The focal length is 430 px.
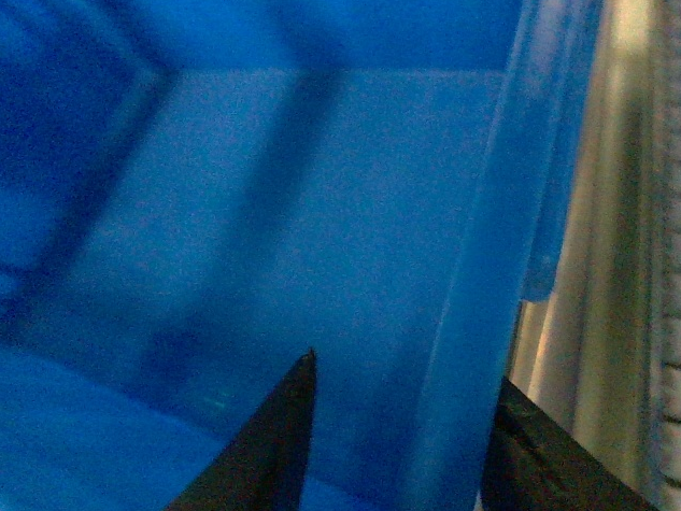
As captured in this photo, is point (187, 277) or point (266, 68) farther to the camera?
point (266, 68)

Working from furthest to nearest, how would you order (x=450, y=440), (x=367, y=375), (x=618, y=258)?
(x=618, y=258) → (x=367, y=375) → (x=450, y=440)

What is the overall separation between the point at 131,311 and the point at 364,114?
219 mm

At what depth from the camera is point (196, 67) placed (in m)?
0.385

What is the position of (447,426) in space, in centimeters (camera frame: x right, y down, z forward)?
(1.9, 3.0, 7.6)

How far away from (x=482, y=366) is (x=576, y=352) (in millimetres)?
245

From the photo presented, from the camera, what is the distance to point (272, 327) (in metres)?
0.263

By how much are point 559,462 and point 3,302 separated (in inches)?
15.67

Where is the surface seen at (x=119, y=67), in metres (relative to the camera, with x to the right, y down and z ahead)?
(-0.193, -0.165, 0.383)

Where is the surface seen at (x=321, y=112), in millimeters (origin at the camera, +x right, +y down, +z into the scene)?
(-14, -108, 326)

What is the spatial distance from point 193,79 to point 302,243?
8.12 inches

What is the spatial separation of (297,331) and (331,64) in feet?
0.688

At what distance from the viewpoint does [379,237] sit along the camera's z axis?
0.277 metres

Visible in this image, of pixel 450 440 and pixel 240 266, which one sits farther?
pixel 240 266

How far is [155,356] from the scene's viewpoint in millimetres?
291

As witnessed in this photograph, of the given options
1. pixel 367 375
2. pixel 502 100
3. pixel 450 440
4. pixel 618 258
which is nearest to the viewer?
pixel 450 440

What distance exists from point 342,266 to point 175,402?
0.141 meters

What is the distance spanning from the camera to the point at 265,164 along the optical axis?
0.323 metres

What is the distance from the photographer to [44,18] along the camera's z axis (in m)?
0.333

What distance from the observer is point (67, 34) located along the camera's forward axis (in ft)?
1.135

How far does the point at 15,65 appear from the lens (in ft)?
1.075

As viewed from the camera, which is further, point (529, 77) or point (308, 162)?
point (308, 162)

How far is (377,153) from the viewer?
29.9cm
